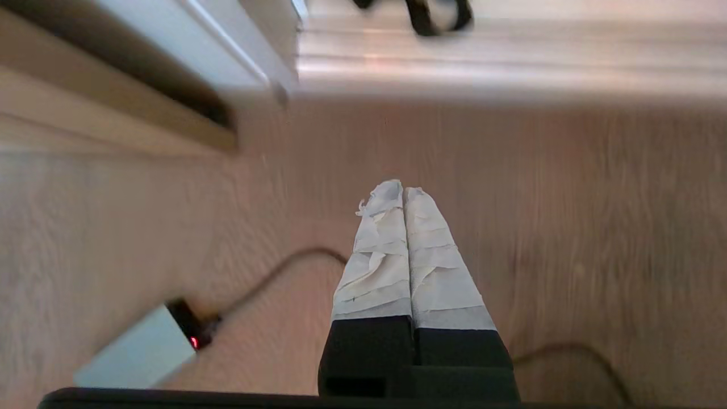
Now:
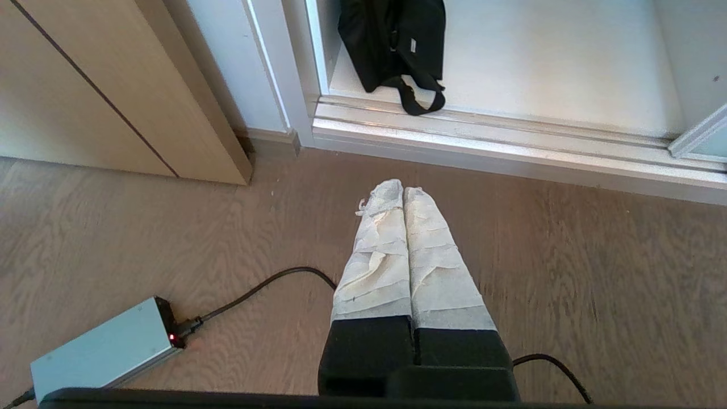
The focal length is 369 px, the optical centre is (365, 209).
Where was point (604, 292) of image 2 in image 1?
[664, 248]
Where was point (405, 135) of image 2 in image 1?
[419, 69]
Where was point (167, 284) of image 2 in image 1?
[176, 279]
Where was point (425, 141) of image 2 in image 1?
[447, 78]
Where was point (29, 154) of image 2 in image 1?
out of view
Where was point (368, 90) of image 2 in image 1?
[362, 5]
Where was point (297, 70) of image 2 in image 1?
[256, 22]
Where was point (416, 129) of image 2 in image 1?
[433, 58]
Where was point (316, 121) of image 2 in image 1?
[300, 63]
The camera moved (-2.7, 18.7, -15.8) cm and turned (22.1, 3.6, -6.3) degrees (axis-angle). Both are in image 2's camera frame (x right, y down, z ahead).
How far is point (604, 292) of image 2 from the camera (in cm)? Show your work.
In image 1: (664, 248)
Lens distortion: small
With the camera's turn undone = (664, 248) rotated by (-22.1, -3.6, 6.3) degrees = (651, 436)
Shift in y = 436 - 292 = 144 px
Pixels from centre = 436 - 209 = 227 px
Depth = (focal length · move down - pixels from centre · move ahead) / shift = (369 · 18.7 - 227 · (-15.8)) / 144 = (6900.3 - (-3586.6)) / 144 = 10486.9 / 144 = 72.8 cm
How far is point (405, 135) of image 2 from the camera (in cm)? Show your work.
In image 1: (419, 69)
Lens distortion: small
With the camera's turn undone = (419, 69) rotated by (-22.1, -3.6, 6.3) degrees = (399, 223)
Shift in y = 223 - 135 = 88 px
Pixels from centre = 223 - 209 = 14 px
Depth = (focal length · move down - pixels from centre · move ahead) / shift = (369 · 18.7 - 14 · (-15.8)) / 88 = (6900.3 - (-221.2)) / 88 = 7121.5 / 88 = 80.9 cm
